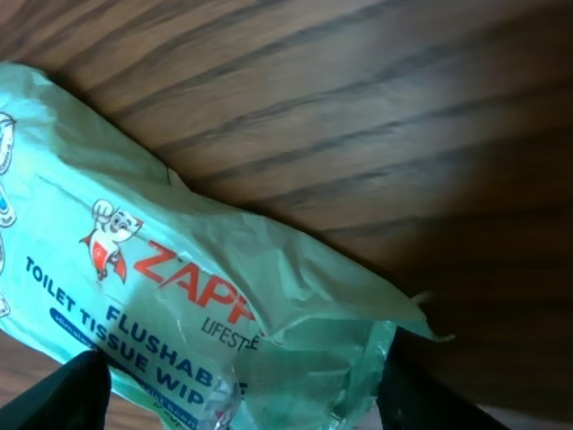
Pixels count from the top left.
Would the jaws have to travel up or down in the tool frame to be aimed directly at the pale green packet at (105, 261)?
up
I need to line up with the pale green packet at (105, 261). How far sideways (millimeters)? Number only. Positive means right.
-30
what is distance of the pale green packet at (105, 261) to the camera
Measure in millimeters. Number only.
92
